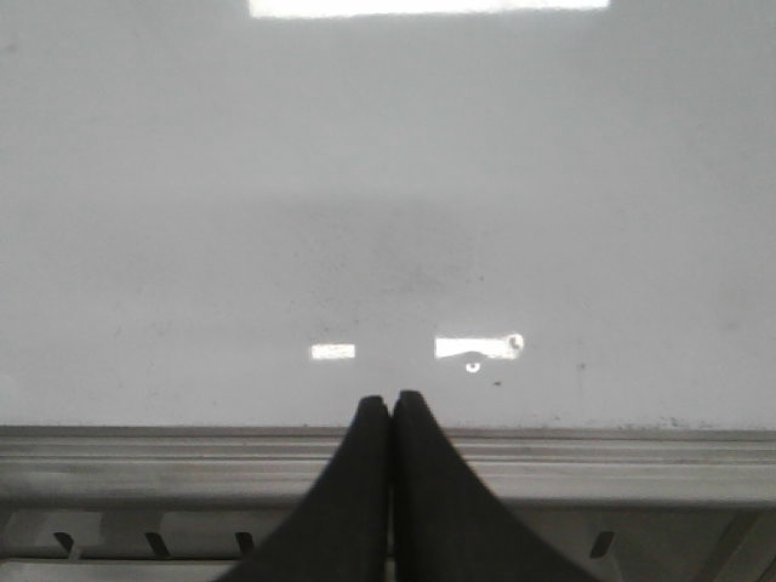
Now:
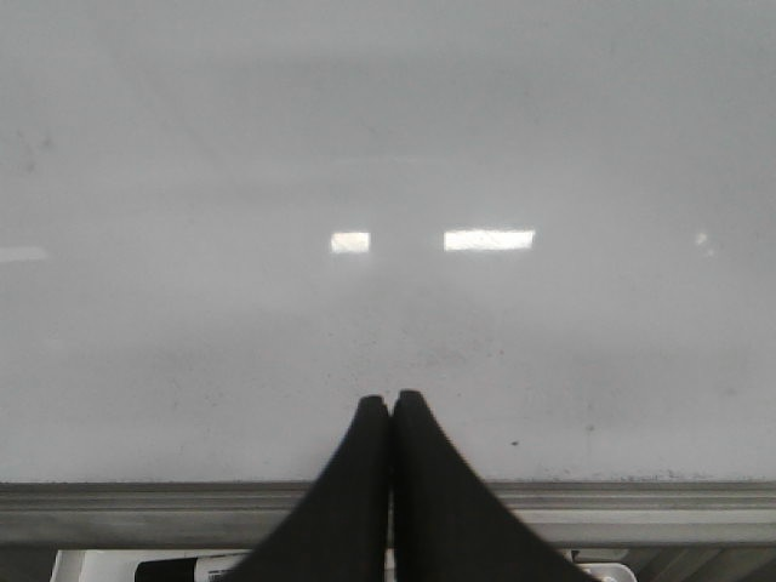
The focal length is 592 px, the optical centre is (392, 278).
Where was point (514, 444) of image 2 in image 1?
[497, 384]
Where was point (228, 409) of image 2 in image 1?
[176, 347]
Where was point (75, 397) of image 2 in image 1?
[5, 330]
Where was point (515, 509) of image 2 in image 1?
[502, 464]
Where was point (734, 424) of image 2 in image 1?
[740, 367]
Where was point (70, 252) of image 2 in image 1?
[20, 173]
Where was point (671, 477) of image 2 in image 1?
[674, 425]
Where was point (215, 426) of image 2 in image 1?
[160, 366]
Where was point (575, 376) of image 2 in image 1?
[563, 312]
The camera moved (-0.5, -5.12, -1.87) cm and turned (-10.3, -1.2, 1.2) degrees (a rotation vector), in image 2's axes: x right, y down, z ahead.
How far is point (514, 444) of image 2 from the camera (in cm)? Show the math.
Match in image 1: (497, 384)
Lens distortion: small
With the camera's turn undone = (497, 384) rotated by (10.3, 1.2, -1.2) degrees = (509, 274)
Shift in y = 274 - 444 = -170 px
Pixels from centre = 274 - 278 = -4 px
Depth = (focal length * move down - pixels from centre * move ahead) / shift = (592 * (-5.12) - (-4) * (-1.87)) / (-170) = (-3031.04 - 7.48) / (-170) = -3038.52 / (-170) = 17.9 cm
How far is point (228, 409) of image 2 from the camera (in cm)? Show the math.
Match in image 1: (176, 347)
Lens distortion: small
With the camera's turn undone = (176, 347) rotated by (10.3, 1.2, -1.2) degrees = (191, 244)
Shift in y = 244 - 409 = -165 px
Pixels from centre = 244 - 278 = -34 px
Depth = (focal length * move down - pixels from centre * move ahead) / shift = (592 * (-5.12) - (-34) * (-1.87)) / (-165) = (-3031.04 - 63.58) / (-165) = -3094.62 / (-165) = 18.8 cm
